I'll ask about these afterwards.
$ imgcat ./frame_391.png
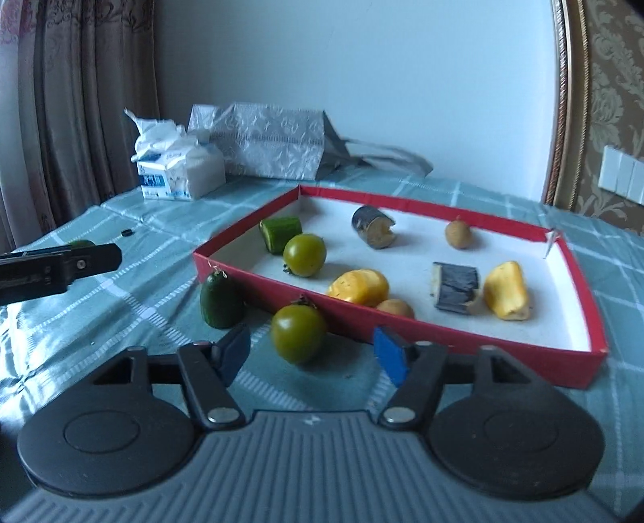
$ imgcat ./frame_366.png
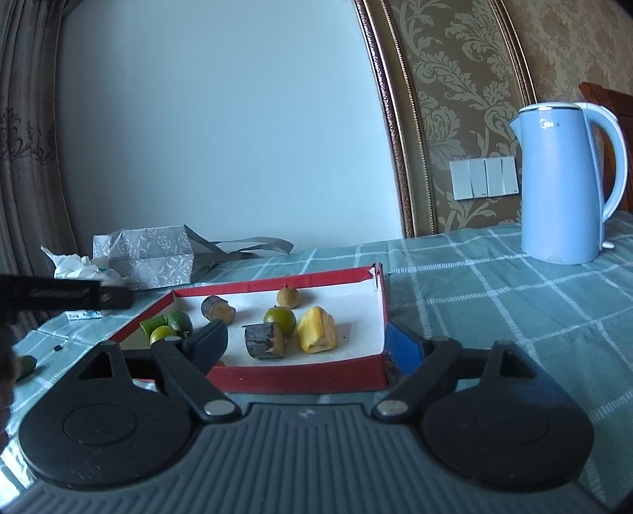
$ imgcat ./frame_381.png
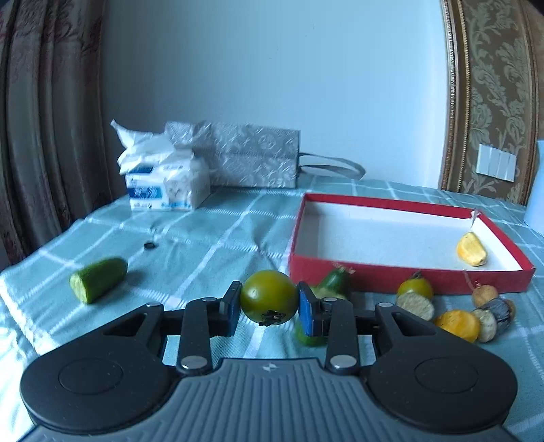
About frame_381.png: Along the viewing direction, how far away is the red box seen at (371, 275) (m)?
approx. 0.217 m
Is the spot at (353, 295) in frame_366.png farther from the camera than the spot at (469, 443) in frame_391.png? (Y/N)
Y
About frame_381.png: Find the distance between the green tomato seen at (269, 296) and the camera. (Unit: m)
approx. 0.127 m
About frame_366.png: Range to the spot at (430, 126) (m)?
approx. 0.576 m
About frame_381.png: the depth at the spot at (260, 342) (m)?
approx. 0.181 m
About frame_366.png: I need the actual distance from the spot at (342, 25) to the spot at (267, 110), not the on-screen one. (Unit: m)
approx. 0.315 m
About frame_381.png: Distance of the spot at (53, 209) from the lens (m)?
approx. 0.603 m
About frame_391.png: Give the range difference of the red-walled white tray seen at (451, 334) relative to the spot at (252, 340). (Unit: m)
approx. -0.045 m
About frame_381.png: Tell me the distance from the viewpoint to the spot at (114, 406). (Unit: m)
approx. 0.038 m
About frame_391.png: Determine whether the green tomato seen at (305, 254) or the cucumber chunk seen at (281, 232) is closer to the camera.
the green tomato
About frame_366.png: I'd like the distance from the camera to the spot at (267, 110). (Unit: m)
approx. 0.721 m
